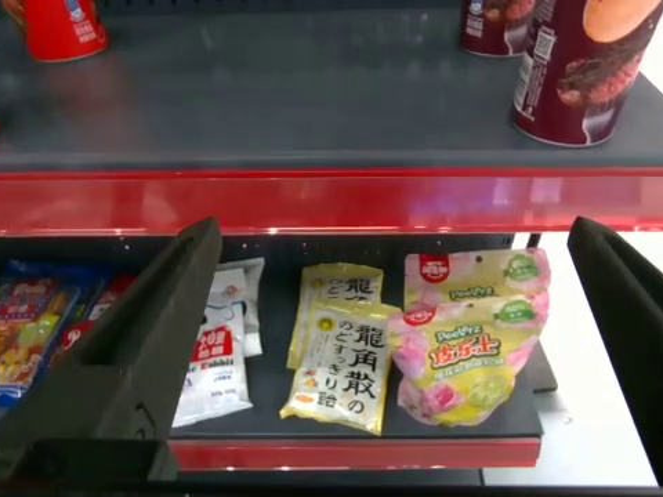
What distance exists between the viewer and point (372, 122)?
306 millimetres

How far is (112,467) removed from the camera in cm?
6.5

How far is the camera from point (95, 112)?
1.118 feet

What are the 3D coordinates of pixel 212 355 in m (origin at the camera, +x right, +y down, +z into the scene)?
(-0.161, 0.147, 0.635)

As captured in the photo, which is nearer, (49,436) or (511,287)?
(49,436)

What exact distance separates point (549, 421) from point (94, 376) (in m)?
1.259

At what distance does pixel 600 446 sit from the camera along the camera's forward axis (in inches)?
42.25

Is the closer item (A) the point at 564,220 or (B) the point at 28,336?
(A) the point at 564,220

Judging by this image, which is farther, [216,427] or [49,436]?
[216,427]

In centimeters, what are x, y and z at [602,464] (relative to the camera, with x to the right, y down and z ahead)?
(65.1, 51.8, 104.7)

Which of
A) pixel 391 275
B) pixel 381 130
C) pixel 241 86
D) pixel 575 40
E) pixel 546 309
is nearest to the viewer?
pixel 575 40

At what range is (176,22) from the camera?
49.2 cm

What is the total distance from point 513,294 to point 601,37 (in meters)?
0.290

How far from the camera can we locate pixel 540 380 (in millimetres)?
1153

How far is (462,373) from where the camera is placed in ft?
1.740

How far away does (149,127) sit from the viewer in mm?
317

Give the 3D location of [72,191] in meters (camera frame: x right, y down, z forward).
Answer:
(-0.155, -0.035, 0.284)

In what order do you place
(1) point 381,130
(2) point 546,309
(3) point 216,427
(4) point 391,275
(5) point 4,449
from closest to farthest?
(5) point 4,449 < (1) point 381,130 < (2) point 546,309 < (3) point 216,427 < (4) point 391,275

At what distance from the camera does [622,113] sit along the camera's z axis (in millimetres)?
298

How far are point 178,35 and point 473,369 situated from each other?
0.483 meters

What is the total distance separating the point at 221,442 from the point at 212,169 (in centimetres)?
44.4

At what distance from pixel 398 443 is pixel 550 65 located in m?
0.488

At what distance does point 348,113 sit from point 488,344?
0.328m
